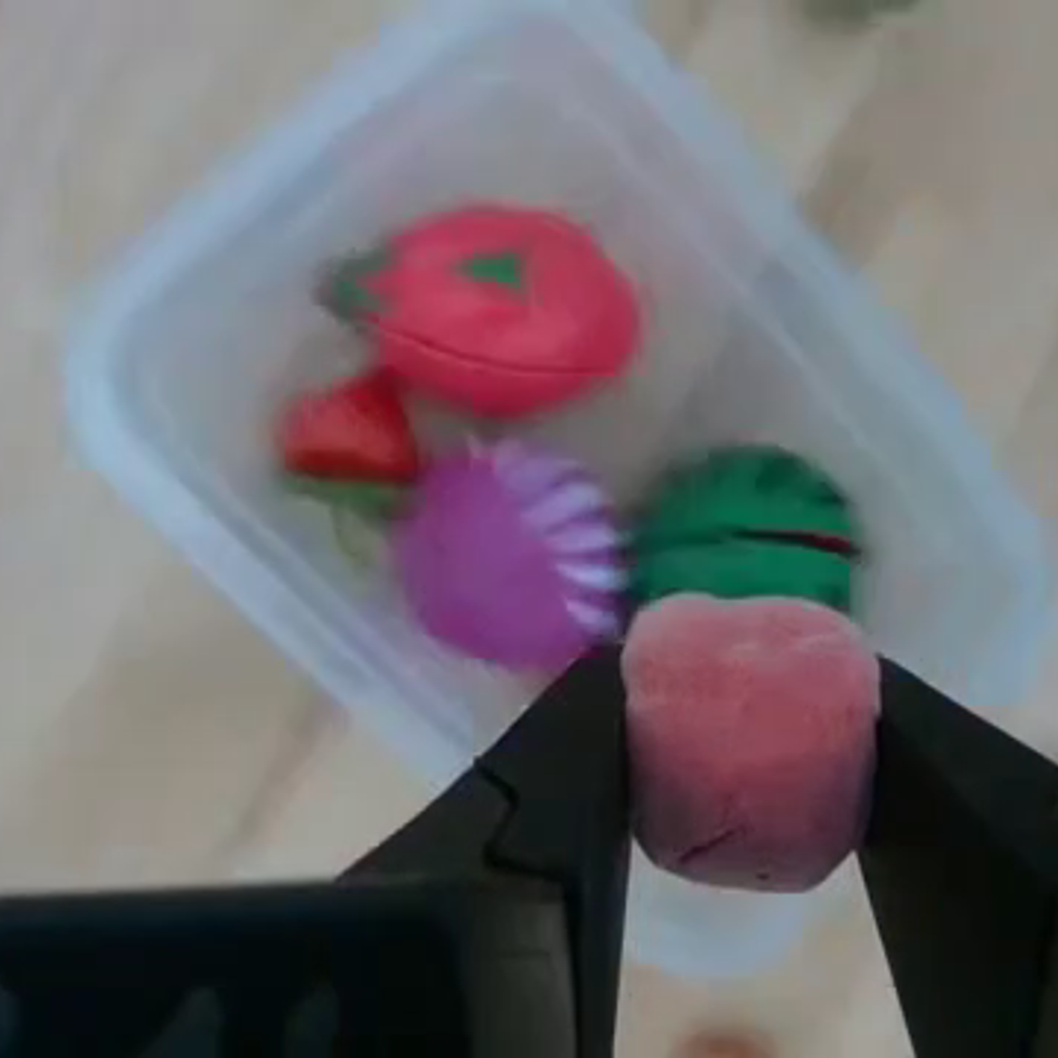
To grab the green striped ball, should the gripper move toward the right or left side of the image? right
Which side edge of the image is the little strawberry at (351, 436) close to, right or left? left
If a flashlight at the little strawberry at (351, 436) were aimed straight at the green striped ball, which way across the photo would its beam point, left or right? right
